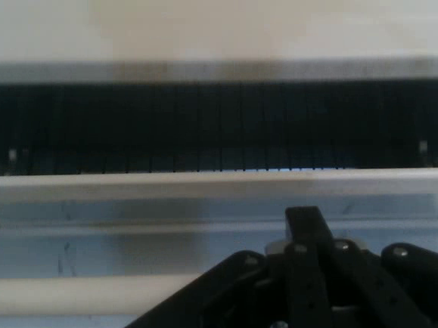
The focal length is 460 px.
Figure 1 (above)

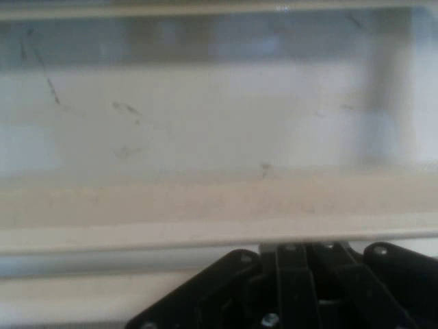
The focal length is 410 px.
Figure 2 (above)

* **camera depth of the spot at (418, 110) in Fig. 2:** 0.331 m.
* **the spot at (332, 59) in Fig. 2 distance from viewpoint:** 0.341 m.
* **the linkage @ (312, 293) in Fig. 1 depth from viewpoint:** 0.108 m.
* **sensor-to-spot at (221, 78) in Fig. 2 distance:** 0.336 m.
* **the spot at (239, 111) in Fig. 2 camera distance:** 0.329 m.
